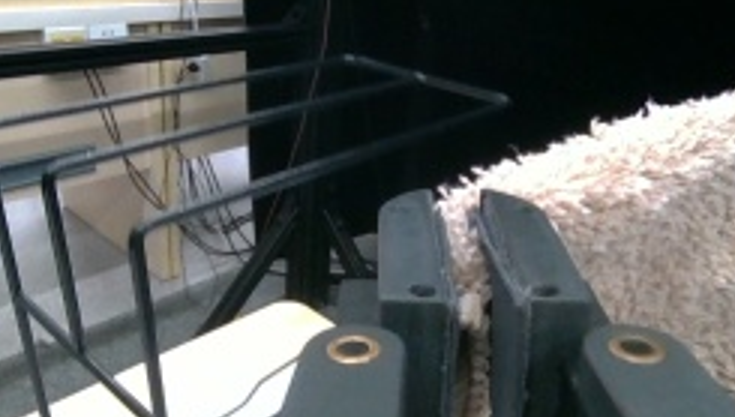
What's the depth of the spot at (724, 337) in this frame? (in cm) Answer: 16.2 cm
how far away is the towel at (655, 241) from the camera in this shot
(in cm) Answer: 14.3 cm
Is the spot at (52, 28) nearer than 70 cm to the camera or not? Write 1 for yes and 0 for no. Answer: 0
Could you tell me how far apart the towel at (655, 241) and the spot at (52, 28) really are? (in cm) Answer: 135.5 cm
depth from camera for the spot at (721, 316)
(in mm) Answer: 161 mm
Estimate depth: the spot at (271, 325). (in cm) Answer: 59.7 cm
